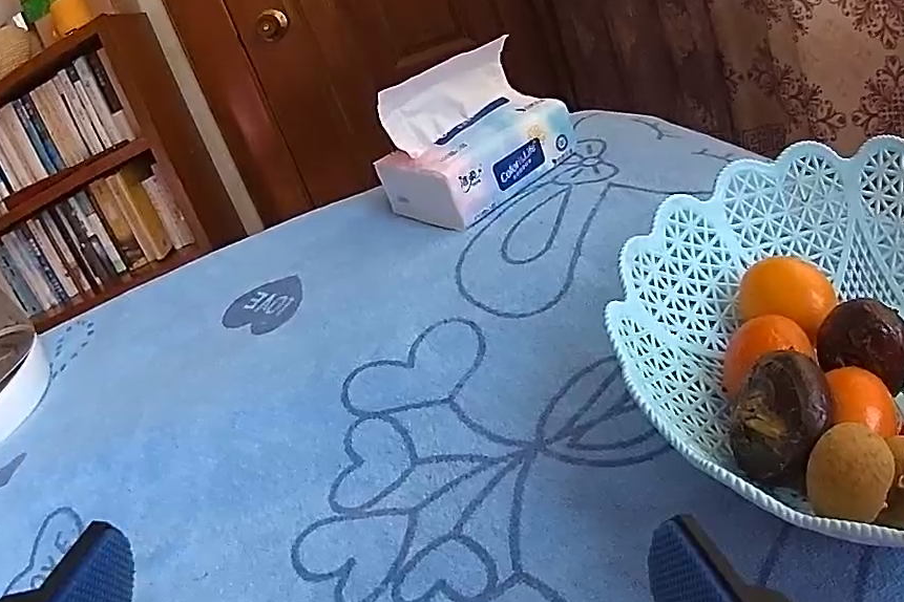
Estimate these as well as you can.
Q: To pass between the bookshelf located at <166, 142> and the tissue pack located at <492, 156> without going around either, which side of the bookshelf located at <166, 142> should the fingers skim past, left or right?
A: Right
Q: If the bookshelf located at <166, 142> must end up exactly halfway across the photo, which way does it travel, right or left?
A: Right
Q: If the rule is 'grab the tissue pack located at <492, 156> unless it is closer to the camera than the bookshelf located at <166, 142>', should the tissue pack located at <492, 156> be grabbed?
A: No
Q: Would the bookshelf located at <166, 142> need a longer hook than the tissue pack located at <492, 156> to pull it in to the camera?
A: Yes
